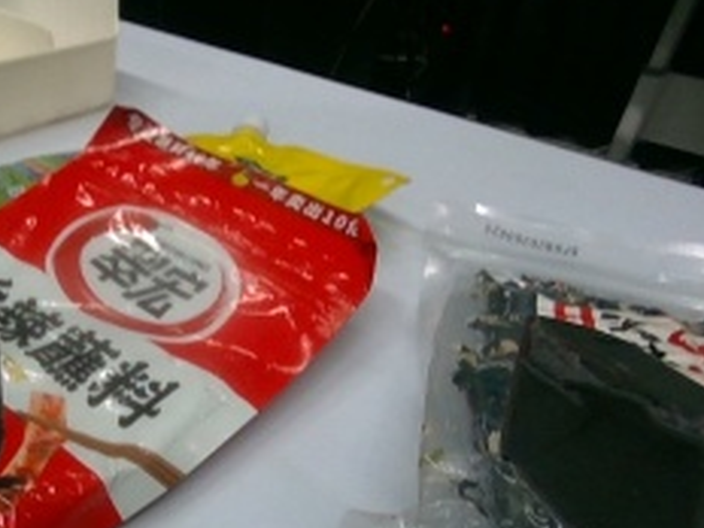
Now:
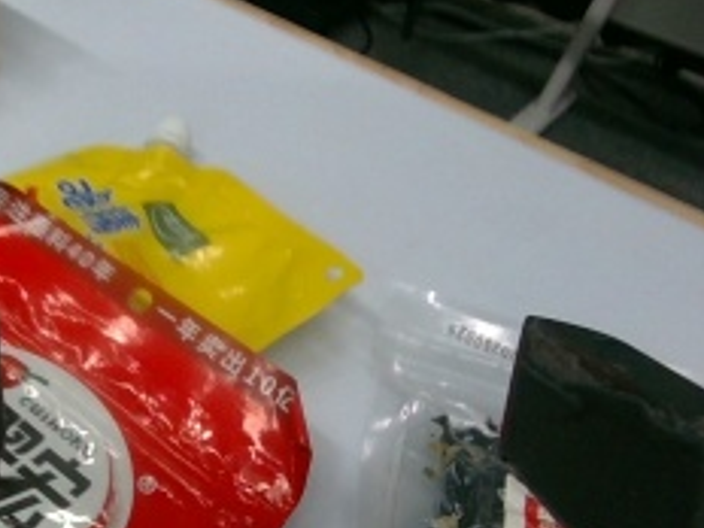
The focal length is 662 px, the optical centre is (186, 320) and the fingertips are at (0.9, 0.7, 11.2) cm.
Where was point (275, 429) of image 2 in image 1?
[350, 247]
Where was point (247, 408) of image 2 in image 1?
[327, 236]
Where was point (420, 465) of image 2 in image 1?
[466, 294]
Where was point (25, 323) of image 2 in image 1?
[155, 196]
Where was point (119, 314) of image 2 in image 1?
[225, 187]
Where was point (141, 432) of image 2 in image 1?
[245, 255]
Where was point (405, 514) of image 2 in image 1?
[455, 317]
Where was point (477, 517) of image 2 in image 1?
[515, 310]
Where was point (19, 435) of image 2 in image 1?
[153, 259]
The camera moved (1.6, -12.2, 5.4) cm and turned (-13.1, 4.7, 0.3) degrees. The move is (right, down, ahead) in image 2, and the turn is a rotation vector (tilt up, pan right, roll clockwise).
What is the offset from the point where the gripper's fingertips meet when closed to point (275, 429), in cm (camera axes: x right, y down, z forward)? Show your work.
In image 1: (350, 247)
Lens distortion: small
Without the rotation = (350, 247) rotated by (13.1, -4.7, -0.3) degrees = (299, 89)
Shift in y = 89 - 429 = -340 px
Pixels from centre = 89 - 320 = -231 px
Depth = (focal length * move down - pixels from centre * move ahead) / shift = (662 * (-12.2) - (-231) * 5.4) / (-340) = (-8076.4 - (-1247.4)) / (-340) = -6829 / (-340) = 20.1 cm
Right of the camera = (x - centre x) * depth / focal length = (275 - 186) * 20.1 / 662 = 2.7 cm
Down from the camera = (y - centre y) * depth / focal length = (429 - 320) * 20.1 / 662 = 3.3 cm
Offset = (right, down, depth) - fingertips = (2.7, 3.3, 20.1) - (0.9, 0.7, 11.2) = (1.8, 2.6, 8.9) cm
Would closing now pinch that exact spot? no
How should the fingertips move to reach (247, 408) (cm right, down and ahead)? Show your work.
In image 1: (327, 236)
Lens distortion: small
Without the rotation = (327, 236) rotated by (13.1, -4.7, -0.3) degrees = (276, 76)
Shift in y = 76 - 408 = -332 px
Pixels from centre = 76 - 320 = -244 px
Depth = (focal length * move down - pixels from centre * move ahead) / shift = (662 * (-12.2) - (-244) * 5.4) / (-332) = (-8076.4 - (-1317.6)) / (-332) = -6758.8 / (-332) = 20.4 cm
Right of the camera = (x - centre x) * depth / focal length = (247 - 186) * 20.4 / 662 = 1.9 cm
Down from the camera = (y - centre y) * depth / focal length = (408 - 320) * 20.4 / 662 = 2.7 cm
Offset = (right, down, depth) - fingertips = (1.9, 2.7, 20.4) - (0.9, 0.7, 11.2) = (1.0, 2.0, 9.2) cm
Would closing now pinch that exact spot? no
